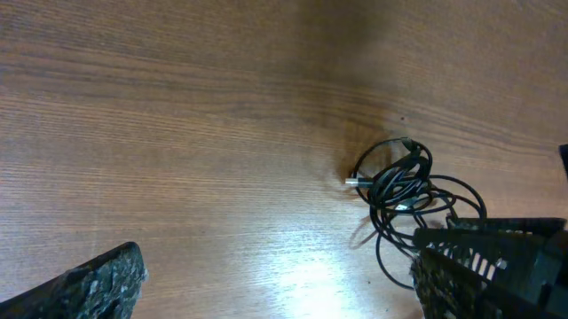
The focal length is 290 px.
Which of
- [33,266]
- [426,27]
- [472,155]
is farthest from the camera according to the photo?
[472,155]

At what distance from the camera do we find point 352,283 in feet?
1.135

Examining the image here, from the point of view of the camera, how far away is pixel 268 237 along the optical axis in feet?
0.931

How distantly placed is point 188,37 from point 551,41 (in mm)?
449

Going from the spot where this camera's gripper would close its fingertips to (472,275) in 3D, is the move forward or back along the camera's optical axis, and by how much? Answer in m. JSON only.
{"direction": "back", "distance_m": 0.021}

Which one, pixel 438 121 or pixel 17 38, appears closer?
pixel 17 38

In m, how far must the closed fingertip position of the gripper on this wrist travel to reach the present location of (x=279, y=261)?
0.213

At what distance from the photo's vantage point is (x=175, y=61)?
21.4 centimetres

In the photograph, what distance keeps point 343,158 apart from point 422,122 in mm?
106

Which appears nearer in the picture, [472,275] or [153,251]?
[472,275]

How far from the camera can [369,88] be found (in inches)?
11.15

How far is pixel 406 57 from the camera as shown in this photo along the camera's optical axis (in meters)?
0.290

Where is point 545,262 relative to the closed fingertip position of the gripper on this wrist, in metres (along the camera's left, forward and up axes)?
(-0.147, 0.065, -0.024)

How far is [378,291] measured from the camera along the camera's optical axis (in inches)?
14.46

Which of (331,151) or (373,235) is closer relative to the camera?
(331,151)

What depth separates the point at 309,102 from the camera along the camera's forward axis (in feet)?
0.862

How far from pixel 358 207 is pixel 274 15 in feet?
0.691

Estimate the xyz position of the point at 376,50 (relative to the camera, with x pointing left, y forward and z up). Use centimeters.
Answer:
(-8.8, 27.5, 10.6)

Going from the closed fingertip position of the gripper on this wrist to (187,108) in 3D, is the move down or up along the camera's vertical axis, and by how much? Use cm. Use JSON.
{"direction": "up", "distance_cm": 7.4}

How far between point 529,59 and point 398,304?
362 millimetres

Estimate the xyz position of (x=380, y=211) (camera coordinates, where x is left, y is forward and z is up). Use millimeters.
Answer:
(-104, 314, -56)

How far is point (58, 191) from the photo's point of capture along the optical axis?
0.206 meters

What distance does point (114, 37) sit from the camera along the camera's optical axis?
7.71 inches

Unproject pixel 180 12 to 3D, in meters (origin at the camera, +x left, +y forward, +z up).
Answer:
(0.075, 0.207, 0.107)

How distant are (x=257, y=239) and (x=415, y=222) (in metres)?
0.207

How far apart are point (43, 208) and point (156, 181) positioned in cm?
7.8

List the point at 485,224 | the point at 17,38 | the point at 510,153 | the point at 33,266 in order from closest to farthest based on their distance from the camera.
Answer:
the point at 17,38 < the point at 33,266 < the point at 485,224 < the point at 510,153
